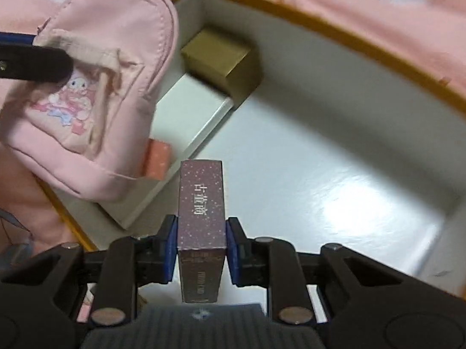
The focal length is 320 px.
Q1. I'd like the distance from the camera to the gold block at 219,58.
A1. Maybe 28.2 cm.

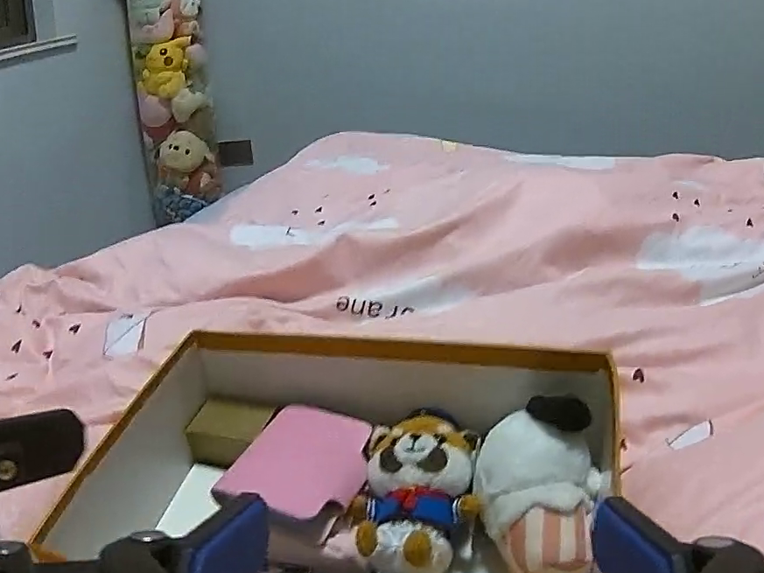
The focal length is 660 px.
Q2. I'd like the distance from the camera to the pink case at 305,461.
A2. Maybe 41.0 cm.

